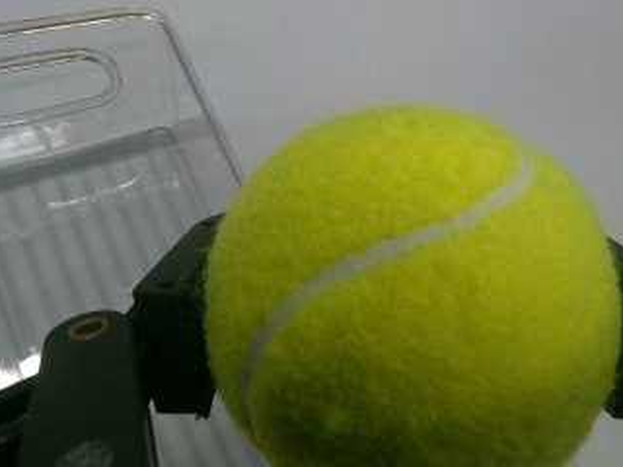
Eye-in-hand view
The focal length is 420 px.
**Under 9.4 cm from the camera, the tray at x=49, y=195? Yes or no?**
No

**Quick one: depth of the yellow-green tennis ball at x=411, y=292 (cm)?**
4.9 cm

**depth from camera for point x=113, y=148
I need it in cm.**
22.1 cm

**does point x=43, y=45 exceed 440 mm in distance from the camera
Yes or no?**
No

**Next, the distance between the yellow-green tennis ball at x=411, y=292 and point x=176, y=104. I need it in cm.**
22.0 cm

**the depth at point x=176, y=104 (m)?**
0.236 m

